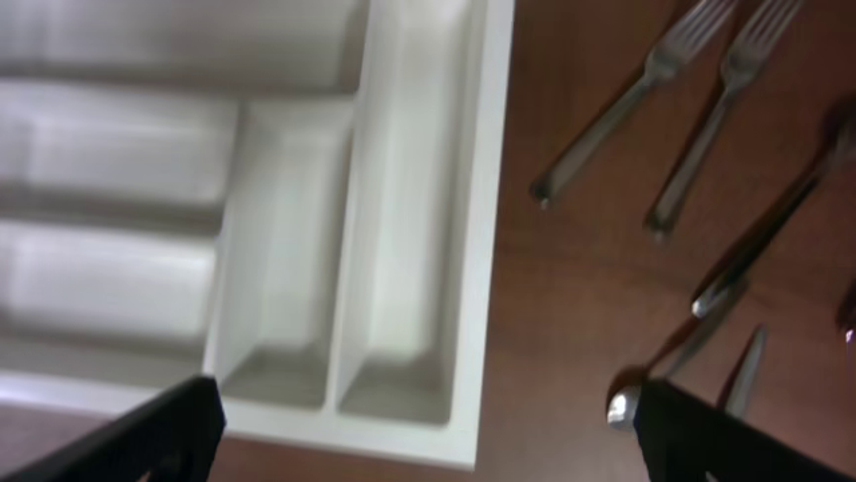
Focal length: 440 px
Input: If the image were flipped top-to-bottom, would the thin metal utensil seen at (x=839, y=154) lie to the right or left of the fork seen at (x=690, y=32)?
A. left B. right
Output: B
Input: If you traced a finger across the picture starting from its right side, would it hit the fork seen at (x=690, y=32) after the thin metal utensil seen at (x=839, y=154)?
A. yes B. no
Output: A
Input: Suppose the image is mirrored top-to-bottom; is the thin metal utensil seen at (x=839, y=154) then positioned higher in it than the fork seen at (x=690, y=32)?
A. yes B. no
Output: A
